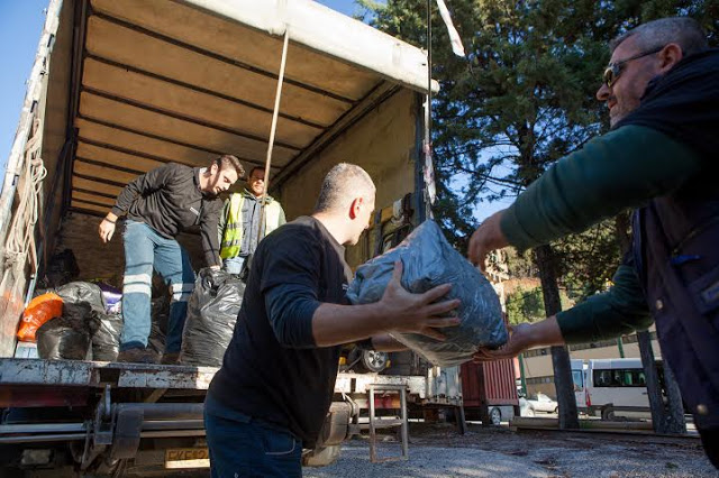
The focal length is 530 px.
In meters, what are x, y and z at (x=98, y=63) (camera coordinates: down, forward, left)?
(-1.98, 6.01, 2.94)

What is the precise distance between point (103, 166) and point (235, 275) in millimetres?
5030

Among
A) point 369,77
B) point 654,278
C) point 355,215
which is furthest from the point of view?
point 369,77

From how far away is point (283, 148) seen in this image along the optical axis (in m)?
7.77

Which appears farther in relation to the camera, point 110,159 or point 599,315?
point 110,159

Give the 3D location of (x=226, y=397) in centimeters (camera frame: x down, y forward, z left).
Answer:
(51, 172, 43)

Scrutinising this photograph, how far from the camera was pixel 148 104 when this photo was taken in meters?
6.69

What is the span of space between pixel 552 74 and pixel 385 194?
22.4 ft

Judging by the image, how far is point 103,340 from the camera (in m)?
4.35

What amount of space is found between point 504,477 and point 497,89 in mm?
9965

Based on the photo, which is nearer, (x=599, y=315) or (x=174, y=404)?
(x=599, y=315)

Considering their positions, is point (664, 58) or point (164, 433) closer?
point (664, 58)

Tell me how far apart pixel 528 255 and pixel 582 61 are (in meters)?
5.42

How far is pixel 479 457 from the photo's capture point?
6.43 metres

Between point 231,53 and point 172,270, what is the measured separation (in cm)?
261

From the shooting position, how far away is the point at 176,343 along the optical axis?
4285mm

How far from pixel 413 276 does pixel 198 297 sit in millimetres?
2613

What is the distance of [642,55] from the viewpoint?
4.91 ft

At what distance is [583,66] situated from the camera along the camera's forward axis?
36.8 feet

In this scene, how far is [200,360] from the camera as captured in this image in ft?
11.6

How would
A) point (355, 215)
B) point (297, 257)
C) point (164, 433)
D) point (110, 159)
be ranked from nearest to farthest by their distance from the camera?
point (297, 257) < point (355, 215) < point (164, 433) < point (110, 159)

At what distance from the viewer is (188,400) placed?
3.56 m

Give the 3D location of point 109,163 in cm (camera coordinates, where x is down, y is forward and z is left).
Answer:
(-112, 784, 368)
